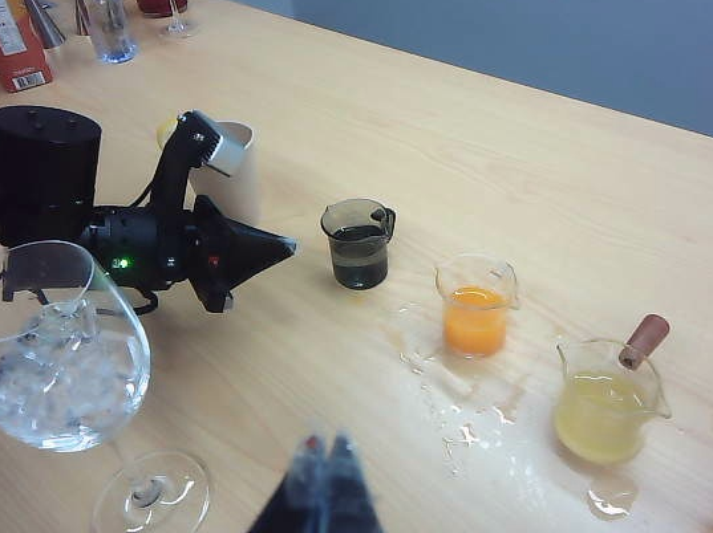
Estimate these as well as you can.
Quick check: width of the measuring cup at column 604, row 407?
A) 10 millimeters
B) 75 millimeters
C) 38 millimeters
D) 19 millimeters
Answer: B) 75 millimeters
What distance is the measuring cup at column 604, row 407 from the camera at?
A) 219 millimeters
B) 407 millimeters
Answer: B) 407 millimeters
